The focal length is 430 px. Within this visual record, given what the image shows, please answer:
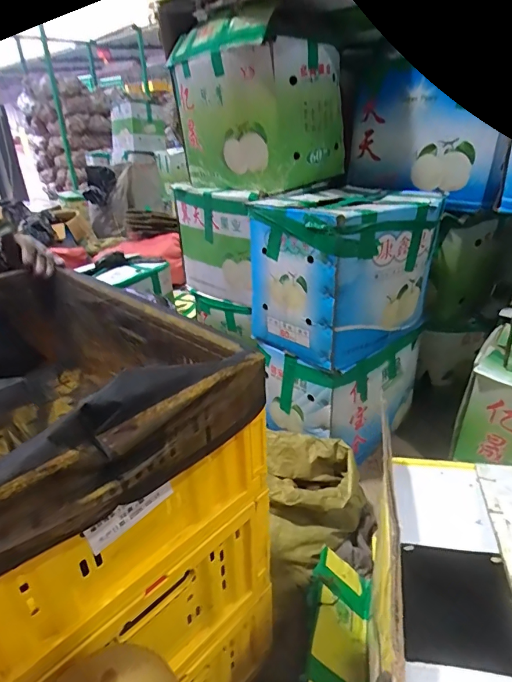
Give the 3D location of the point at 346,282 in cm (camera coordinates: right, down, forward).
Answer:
(20.2, -13.0, 96.2)

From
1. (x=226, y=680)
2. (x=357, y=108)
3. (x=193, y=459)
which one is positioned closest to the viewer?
(x=193, y=459)

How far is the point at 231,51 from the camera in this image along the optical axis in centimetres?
117.8

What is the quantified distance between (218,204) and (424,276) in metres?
0.657

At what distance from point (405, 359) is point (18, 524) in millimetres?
1087

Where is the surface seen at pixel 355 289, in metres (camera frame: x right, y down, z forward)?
(0.226, -0.117, 0.984)

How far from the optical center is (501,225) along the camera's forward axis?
128.3cm

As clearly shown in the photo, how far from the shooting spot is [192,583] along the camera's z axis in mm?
568

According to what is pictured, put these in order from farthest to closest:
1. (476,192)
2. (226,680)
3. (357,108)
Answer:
(357,108), (476,192), (226,680)

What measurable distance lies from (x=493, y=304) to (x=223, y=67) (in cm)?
114.9

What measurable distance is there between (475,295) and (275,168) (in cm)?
78.6

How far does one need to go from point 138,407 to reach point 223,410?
0.103m

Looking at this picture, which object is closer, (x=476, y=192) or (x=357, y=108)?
(x=476, y=192)

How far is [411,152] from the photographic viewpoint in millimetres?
1249

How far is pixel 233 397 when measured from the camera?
490mm

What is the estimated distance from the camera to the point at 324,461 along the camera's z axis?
1039 millimetres

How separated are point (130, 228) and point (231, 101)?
138.0 cm

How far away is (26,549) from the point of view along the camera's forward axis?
35.1 centimetres

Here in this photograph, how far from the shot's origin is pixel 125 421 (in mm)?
411

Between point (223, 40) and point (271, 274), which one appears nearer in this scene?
point (271, 274)

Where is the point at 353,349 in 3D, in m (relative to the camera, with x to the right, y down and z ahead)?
(0.237, 0.022, 1.048)

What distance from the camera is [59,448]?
1.211 feet

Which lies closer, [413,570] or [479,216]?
[413,570]
